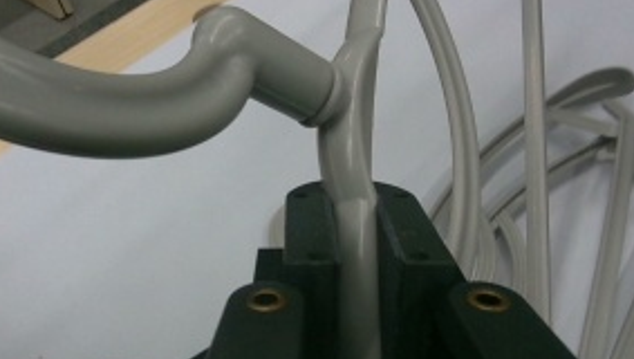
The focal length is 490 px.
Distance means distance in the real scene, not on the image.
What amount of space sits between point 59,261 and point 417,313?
11.48 inches

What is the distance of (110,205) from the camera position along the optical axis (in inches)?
12.91

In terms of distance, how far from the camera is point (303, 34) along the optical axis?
439 mm

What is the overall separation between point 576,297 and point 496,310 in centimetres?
24.9

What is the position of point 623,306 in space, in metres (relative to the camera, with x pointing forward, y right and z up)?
(0.275, 0.174, -0.072)

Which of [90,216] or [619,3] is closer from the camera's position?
[90,216]

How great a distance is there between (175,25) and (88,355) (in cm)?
33.2

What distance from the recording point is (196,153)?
0.355m

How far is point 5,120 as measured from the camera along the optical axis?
5.9 cm

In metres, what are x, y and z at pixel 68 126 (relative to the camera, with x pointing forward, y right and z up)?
(0.061, -0.032, 0.007)

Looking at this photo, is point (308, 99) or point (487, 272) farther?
point (487, 272)

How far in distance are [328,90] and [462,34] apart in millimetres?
380

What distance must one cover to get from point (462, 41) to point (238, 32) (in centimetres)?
38.9

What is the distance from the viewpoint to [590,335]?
10.45 inches

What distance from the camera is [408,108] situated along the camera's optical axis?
378 millimetres

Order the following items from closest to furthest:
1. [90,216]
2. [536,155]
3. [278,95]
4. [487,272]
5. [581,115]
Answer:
[278,95], [536,155], [487,272], [90,216], [581,115]

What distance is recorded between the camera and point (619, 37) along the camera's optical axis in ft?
1.384

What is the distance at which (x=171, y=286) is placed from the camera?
289 millimetres

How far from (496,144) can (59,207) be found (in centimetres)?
30.6

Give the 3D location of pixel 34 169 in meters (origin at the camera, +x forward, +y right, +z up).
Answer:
(0.350, -0.207, 0.007)

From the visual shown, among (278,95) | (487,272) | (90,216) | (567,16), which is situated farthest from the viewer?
(567,16)

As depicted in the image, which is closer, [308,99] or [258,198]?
[308,99]

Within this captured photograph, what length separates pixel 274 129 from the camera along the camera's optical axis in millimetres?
369
